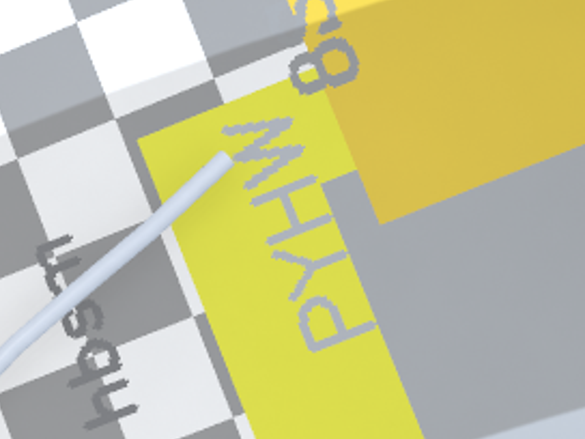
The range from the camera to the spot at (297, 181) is 26.1 cm.
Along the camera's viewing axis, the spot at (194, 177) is 25.5 cm out.
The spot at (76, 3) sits 26.3 cm from the camera.
